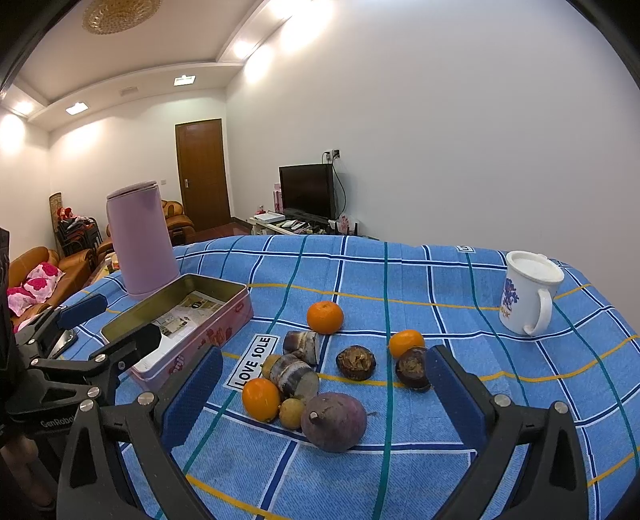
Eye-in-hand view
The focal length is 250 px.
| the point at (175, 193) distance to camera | 3.6 m |
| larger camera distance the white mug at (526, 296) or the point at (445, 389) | The white mug at (526, 296) |
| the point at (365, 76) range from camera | 1.3 m |
